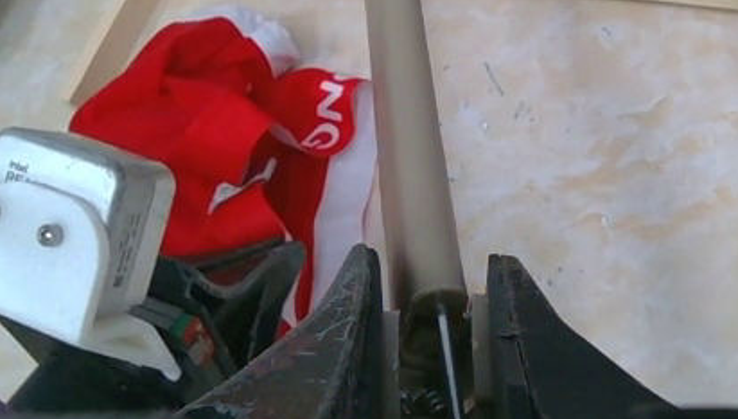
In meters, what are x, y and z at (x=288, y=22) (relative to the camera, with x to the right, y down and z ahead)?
(-0.049, -0.117, 0.488)

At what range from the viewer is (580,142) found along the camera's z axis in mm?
385

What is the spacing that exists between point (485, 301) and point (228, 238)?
0.278 meters

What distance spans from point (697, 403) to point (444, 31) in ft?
0.793

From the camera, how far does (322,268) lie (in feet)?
1.360

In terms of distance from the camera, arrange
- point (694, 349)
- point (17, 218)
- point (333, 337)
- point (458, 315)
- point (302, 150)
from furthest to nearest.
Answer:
point (302, 150), point (694, 349), point (17, 218), point (458, 315), point (333, 337)

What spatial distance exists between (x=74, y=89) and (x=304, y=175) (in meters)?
0.177

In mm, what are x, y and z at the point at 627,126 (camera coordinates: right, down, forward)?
(131, -42, 378)

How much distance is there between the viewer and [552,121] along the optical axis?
39.5 centimetres

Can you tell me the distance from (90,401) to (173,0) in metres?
0.349

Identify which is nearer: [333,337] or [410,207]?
[333,337]

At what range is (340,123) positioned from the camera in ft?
1.416

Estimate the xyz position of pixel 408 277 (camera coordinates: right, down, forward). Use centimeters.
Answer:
(0.7, 1.1, 13.4)

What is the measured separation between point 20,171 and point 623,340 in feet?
0.831

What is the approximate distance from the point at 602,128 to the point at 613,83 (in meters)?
0.026

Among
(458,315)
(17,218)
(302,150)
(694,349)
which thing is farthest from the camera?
(302,150)

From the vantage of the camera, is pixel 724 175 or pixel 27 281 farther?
pixel 724 175

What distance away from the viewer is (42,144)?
0.204 meters

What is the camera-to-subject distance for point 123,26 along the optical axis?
1.709 ft

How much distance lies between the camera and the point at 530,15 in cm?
42.4

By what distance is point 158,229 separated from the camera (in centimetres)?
22.5

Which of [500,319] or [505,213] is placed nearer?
[500,319]

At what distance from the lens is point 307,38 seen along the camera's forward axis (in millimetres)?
477
